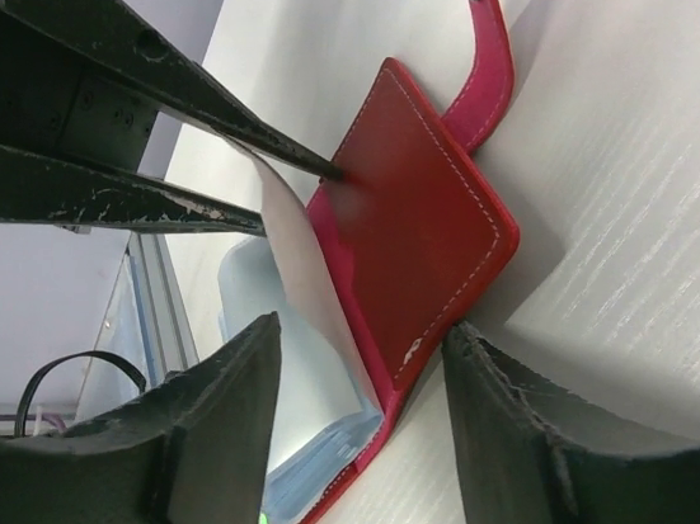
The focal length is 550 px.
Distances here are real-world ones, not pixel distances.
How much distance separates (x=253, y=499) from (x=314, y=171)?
11.7cm

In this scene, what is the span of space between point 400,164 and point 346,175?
3.3 centimetres

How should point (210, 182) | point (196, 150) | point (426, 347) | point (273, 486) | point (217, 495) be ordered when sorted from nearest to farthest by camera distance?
point (217, 495) → point (426, 347) → point (273, 486) → point (210, 182) → point (196, 150)

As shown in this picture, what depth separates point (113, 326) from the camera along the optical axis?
1.647 feet

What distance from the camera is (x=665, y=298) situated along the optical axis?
10.4 cm

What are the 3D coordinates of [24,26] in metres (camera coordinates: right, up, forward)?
(-0.084, 0.061, 0.143)

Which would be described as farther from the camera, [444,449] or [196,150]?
[196,150]

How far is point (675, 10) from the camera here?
11.1 centimetres

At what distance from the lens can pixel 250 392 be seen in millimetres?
107

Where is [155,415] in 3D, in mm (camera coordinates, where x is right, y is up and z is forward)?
(-28, -22, 81)

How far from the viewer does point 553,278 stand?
126 mm

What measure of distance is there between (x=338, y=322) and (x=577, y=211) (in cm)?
8.0

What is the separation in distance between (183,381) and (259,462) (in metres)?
0.031

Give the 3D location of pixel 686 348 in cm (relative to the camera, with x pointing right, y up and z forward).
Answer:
(6.3, -1.6, 10.0)

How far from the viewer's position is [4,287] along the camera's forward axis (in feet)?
1.605

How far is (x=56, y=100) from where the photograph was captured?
0.161 m

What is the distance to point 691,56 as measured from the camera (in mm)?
106

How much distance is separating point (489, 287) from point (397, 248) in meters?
0.032

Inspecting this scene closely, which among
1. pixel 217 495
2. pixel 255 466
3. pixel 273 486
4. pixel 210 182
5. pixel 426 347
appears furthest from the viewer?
pixel 210 182

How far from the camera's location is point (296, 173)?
0.239 metres

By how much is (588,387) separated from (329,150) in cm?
14.2

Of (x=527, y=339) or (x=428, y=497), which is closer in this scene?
(x=527, y=339)

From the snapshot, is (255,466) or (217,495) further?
(255,466)
